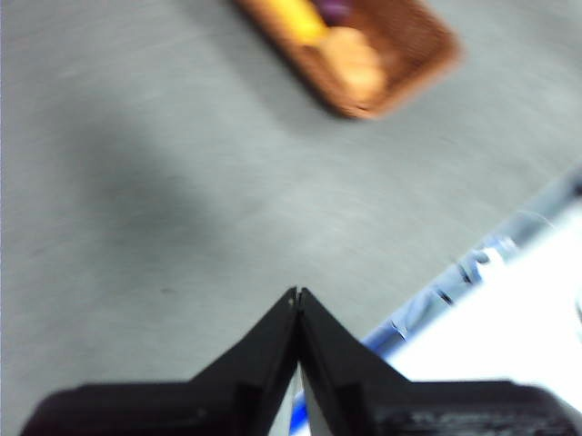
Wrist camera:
Question: I'm wondering how far the basket located at x=428, y=40 is from the spot at x=159, y=174. [m] Roughly is fine.
Answer: 0.37

Question: Checking: how far is the potato located at x=355, y=64 from my camera right now (m)? Roughly is fine.
Answer: 0.47

Question: Please tell me the depth of the spot at x=396, y=234 as seen from the camera. [m] Roughly is fine.
Answer: 0.48

Question: Any idea how far the potato located at x=355, y=64 is from the yellow vegetable located at x=296, y=17 (m)? Roughly is fine.
Answer: 0.10

Question: How far is the spot at x=501, y=172 beyond the spot at x=172, y=334 as seen from the camera (m)? Roughly is fine.
Answer: 0.14

Question: What is the distance between the camera and the basket located at x=428, y=40 (m)? Roughly is fine.
Answer: 0.53

